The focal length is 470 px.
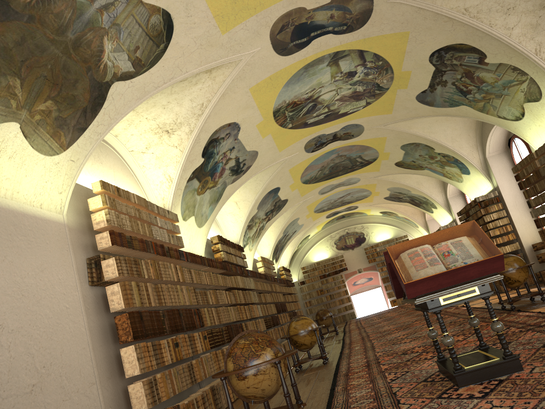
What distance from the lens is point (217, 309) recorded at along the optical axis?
43.7 feet

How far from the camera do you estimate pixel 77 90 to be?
7.69 meters

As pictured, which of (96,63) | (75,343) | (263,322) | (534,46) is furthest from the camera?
(263,322)

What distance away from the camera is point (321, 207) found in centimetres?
2977

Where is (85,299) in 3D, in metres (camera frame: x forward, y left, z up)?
(8.10, 3.20, -1.46)

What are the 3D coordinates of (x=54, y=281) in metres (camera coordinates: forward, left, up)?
(7.24, 3.34, -1.03)

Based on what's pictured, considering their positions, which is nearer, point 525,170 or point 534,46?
point 534,46

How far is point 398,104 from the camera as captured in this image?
16000mm

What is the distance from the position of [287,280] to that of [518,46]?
22189 millimetres

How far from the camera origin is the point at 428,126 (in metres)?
18.3

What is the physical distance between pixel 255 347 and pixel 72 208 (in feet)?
14.7

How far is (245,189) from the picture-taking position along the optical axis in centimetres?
1900

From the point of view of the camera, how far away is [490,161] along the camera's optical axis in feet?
62.3

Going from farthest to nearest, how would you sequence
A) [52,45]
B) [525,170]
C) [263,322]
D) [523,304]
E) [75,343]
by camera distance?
[263,322] > [525,170] > [523,304] > [75,343] > [52,45]

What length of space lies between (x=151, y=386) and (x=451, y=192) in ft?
73.7

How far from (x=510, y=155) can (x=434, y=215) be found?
10960 mm

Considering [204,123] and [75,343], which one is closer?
[75,343]

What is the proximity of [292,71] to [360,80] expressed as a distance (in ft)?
8.86

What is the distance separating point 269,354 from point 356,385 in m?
2.45

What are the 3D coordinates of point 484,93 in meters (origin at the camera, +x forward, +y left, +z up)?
(14.01, -6.30, 3.56)

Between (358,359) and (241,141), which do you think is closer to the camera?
(358,359)

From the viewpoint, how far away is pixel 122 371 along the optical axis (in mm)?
8506

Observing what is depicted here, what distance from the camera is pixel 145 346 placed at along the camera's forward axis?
8257 mm
